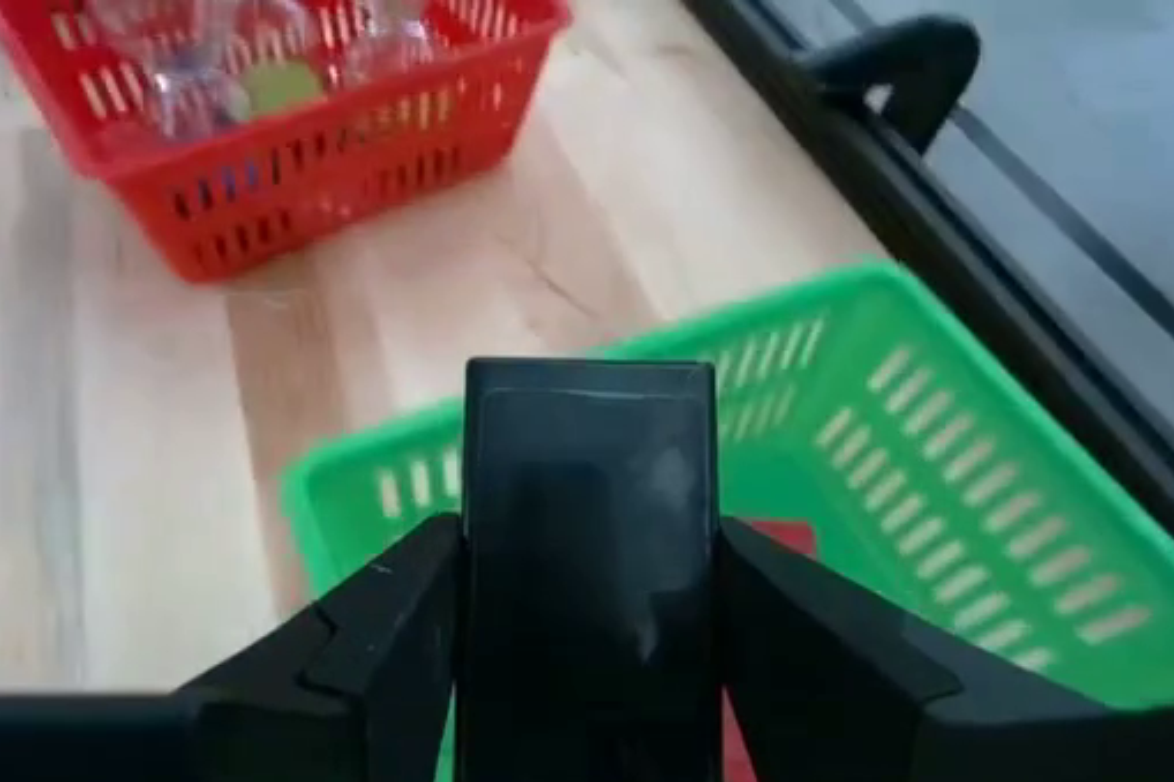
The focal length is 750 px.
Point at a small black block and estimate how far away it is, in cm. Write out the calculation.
Location: (587, 499)
Edges: (464, 593), (711, 593)
Size in the image = 711 - 464 = 247 px
Physical size: about 3.2 cm
Depth = focal length * physical size / size in the image = 750 * 3.2 / 247 = 9.7 cm
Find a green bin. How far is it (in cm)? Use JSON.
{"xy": [974, 531], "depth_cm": 17.3}
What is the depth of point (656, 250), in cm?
26.4
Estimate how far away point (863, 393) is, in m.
0.192
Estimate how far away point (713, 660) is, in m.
0.095
